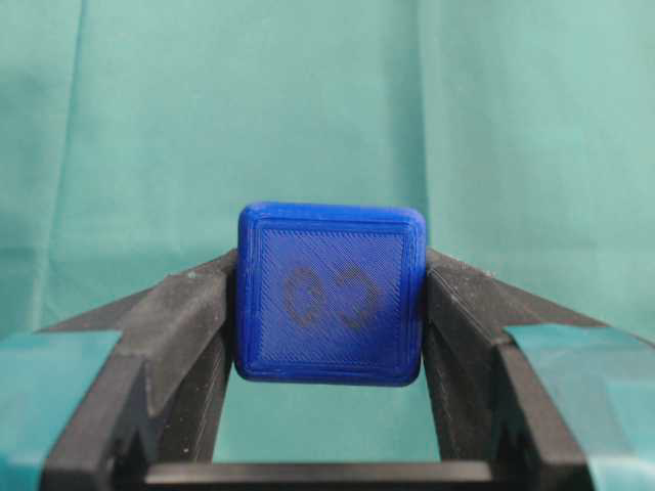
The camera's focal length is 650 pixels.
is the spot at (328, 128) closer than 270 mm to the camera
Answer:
No.
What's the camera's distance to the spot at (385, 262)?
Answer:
145 mm.
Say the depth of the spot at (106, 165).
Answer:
425 mm.
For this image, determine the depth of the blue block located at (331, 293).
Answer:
145 mm.
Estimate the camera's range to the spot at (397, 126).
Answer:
437 mm.
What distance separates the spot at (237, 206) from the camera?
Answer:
421 mm.
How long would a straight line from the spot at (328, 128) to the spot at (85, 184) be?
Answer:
163 mm.
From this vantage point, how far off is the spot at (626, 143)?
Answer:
438 mm.
